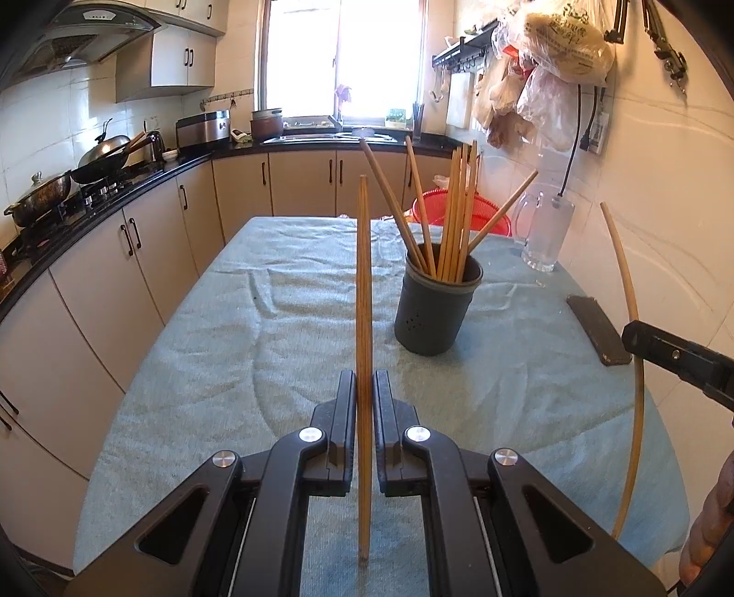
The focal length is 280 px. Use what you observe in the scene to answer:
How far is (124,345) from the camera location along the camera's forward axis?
2.491 feet

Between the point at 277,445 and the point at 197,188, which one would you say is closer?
the point at 277,445

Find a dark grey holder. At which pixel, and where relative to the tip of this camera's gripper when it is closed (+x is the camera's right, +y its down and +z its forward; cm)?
[433, 305], offset (6.6, -3.5, 13.3)

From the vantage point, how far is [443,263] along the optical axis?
296mm

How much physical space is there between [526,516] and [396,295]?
0.354 meters

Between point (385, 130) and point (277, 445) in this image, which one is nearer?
point (277, 445)

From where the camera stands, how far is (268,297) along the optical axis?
36.6 centimetres

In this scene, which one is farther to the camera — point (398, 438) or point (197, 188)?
point (197, 188)

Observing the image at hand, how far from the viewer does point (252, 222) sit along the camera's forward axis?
1.849 feet

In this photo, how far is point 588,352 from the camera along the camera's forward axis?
1.042ft

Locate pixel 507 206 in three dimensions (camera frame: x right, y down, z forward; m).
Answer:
(0.147, -0.102, 0.252)

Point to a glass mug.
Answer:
(548,229)

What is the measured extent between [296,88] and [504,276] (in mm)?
1970

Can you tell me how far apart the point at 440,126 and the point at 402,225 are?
1802 mm

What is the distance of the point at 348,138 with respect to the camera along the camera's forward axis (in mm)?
1327

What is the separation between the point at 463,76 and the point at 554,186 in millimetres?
1059

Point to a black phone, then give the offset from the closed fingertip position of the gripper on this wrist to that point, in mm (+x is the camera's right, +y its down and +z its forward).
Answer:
[596,328], offset (382, 2, 218)

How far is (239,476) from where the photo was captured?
0.205 ft

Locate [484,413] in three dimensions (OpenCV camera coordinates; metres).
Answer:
(0.119, 0.107, 0.250)

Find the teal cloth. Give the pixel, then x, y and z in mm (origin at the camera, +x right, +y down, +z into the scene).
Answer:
(229, 367), at (-145, 66, 272)

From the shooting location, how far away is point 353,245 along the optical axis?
49.6 centimetres
